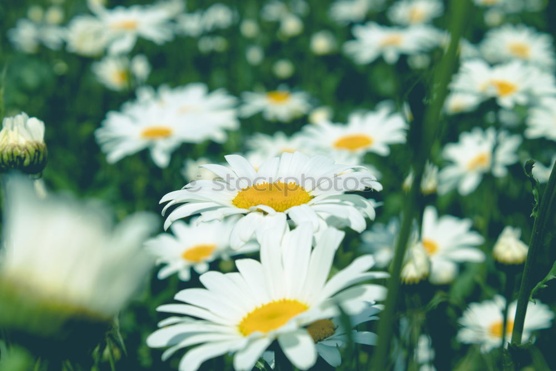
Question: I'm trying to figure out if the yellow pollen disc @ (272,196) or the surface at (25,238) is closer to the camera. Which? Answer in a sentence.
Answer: The surface at (25,238) is nearer.

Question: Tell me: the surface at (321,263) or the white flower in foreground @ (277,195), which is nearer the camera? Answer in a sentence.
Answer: It's the surface at (321,263).

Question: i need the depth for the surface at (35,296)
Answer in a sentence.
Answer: The camera is 0.138 metres from the surface at (35,296).

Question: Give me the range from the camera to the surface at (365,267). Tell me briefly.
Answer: Close to 0.182 metres.

